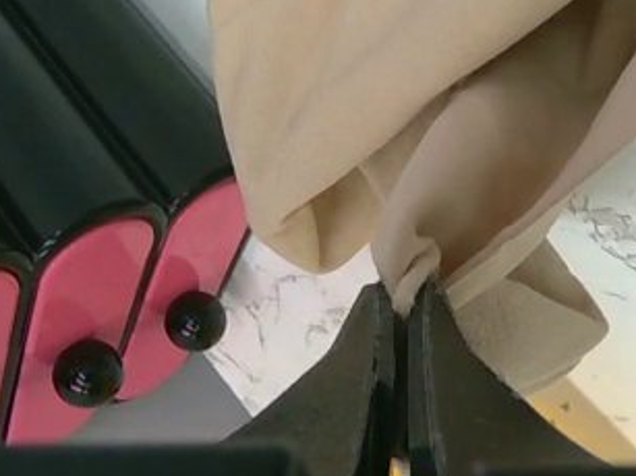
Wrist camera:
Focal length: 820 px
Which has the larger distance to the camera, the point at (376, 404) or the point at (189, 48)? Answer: The point at (189, 48)
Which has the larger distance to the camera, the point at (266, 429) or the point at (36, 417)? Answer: The point at (36, 417)
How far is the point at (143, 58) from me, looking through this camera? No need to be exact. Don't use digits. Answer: Fifteen inches
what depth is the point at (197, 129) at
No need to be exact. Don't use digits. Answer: Fifteen inches
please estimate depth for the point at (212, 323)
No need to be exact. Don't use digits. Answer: Sixteen inches
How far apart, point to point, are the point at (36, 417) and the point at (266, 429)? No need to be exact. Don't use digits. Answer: Fourteen inches
